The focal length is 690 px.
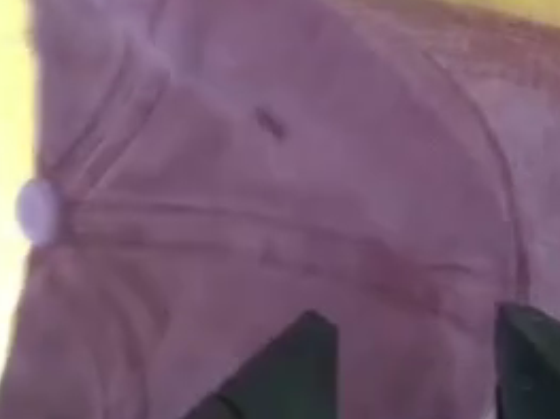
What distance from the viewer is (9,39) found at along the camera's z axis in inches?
10.15

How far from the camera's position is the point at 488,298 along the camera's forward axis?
0.363ft

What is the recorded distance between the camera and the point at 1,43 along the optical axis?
0.26 m

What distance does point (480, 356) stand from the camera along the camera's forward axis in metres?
0.11

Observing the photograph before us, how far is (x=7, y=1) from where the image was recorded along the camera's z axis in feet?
0.83

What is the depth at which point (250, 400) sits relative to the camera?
0.239ft
